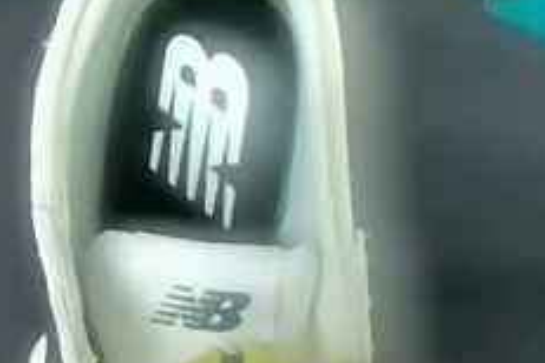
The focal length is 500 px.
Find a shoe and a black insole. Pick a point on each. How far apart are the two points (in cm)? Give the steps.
Shoe: at (185, 144), depth ≈ 15.3 cm
Black insole: at (204, 97), depth ≈ 15.2 cm
Gap across the image ≈ 1.6 cm
Depth gap = 15.3 - 15.2 = 0.1 cm
Total distance = sqrt(gap across the image^2 + depth gap^2) = sqrt(1.6^2 + 0.1^2) = 1.6 cm
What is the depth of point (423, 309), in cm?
21.3
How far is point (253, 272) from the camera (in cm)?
11.6
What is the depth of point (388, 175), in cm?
20.9
